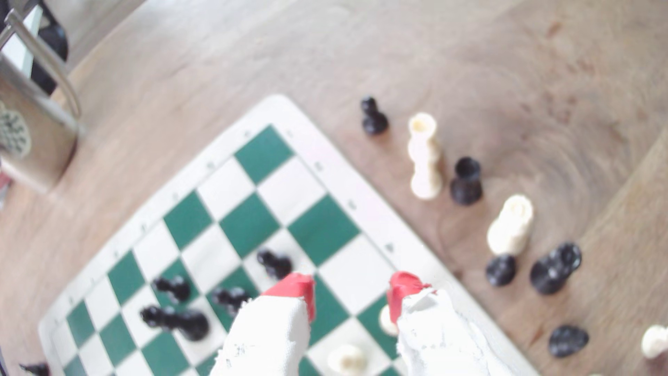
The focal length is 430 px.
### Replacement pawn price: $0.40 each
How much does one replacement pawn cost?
$0.40

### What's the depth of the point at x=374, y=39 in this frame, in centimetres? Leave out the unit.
31.2

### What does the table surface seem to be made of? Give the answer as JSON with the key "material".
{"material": "wood"}

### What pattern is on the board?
green and white checkered squares

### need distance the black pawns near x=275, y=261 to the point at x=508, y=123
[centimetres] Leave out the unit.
17.1

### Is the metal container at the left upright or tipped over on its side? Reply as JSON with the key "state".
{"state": "upright"}

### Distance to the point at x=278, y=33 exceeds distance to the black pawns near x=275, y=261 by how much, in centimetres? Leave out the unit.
10.0

